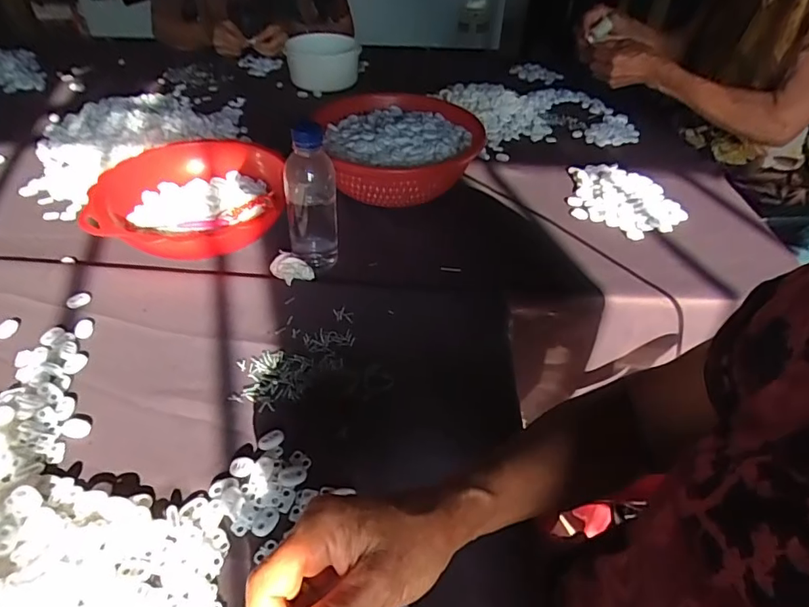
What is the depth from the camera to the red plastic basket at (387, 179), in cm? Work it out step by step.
Opposite edges: (326, 137), (485, 137)
Real span across the line of sight ≈ 24.2 cm
Span in pixels = 485 - 326 = 159 px
Focal length ≈ 510 px
Depth = focal length · real span / span in pixels = 510 · 24.2 / 159 = 77.6 cm
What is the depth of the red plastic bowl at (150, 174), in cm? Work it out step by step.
Opposite edges: (84, 205), (284, 205)
Real span across the line of sight ≈ 26.0 cm
Span in pixels = 284 - 84 = 200 px
Depth = focal length · real span / span in pixels = 510 · 26.0 / 200 = 66.3 cm
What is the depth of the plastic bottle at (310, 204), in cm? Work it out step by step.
Opposite edges: (304, 121), (317, 268)
Real span across the line of sight ≈ 17.3 cm
Span in pixels = √((317 - 304)² + (268 - 121)²) = 148 px
Depth = focal length · real span / span in pixels = 510 · 17.3 / 148 = 59.6 cm
